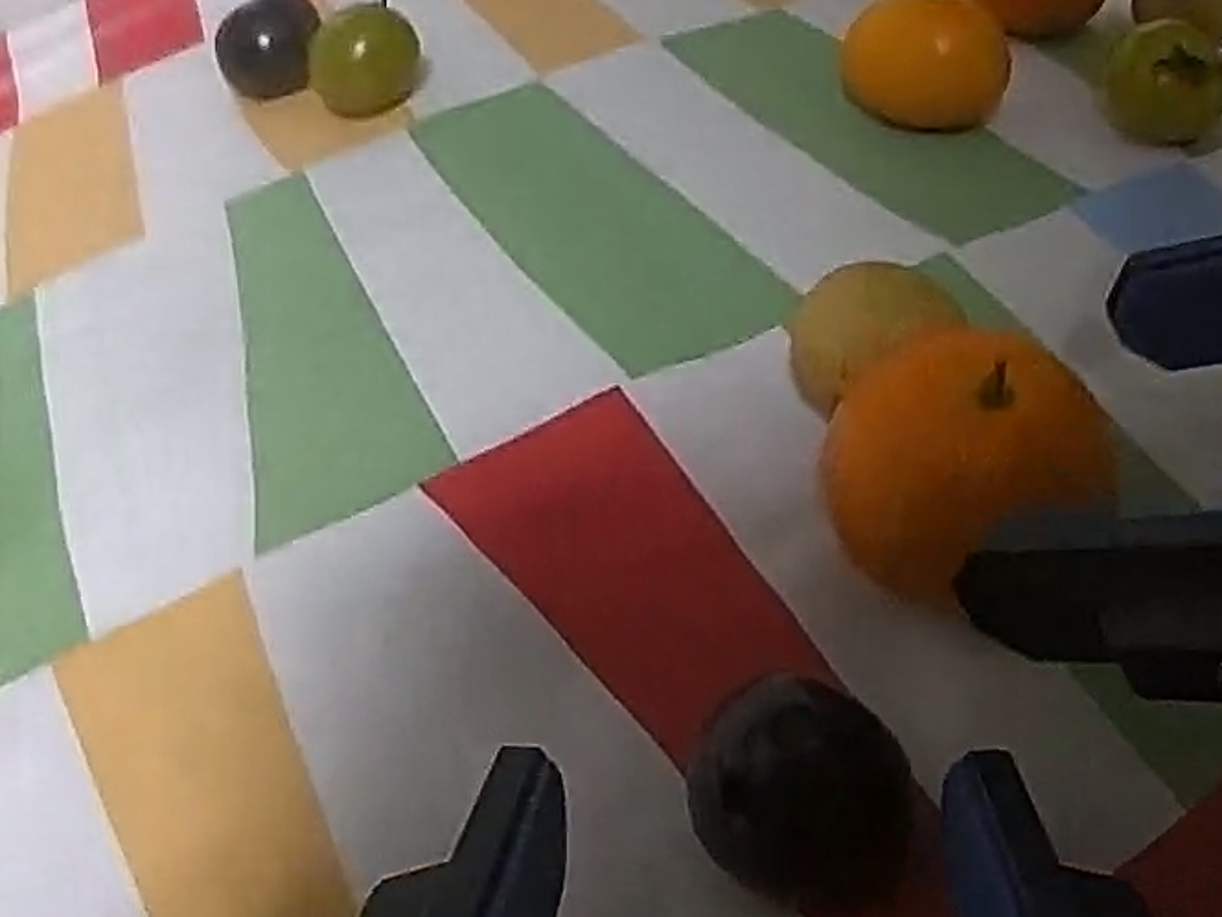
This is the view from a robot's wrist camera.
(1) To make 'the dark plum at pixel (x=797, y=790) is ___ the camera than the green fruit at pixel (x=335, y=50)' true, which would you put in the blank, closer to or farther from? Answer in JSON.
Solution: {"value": "closer to"}
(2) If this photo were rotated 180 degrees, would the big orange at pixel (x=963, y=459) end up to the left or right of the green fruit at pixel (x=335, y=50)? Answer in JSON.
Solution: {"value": "left"}
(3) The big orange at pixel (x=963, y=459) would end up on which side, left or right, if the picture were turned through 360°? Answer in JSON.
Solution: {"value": "right"}
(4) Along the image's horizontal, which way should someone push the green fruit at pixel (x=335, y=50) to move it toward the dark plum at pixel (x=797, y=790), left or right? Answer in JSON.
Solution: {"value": "right"}
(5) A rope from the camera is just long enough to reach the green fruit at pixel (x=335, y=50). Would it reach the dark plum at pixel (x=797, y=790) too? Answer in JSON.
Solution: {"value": "yes"}
